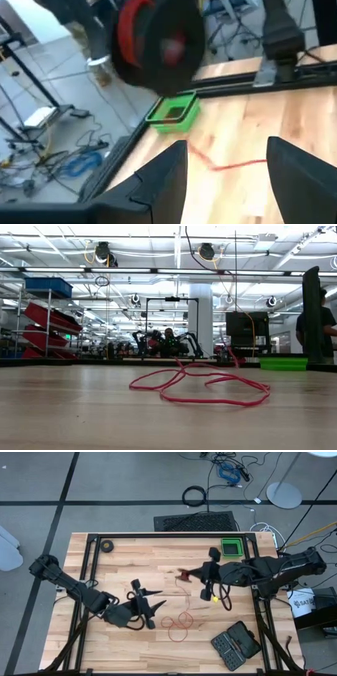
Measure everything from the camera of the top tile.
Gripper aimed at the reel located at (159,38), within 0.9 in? No
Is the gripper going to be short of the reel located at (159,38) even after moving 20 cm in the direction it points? No
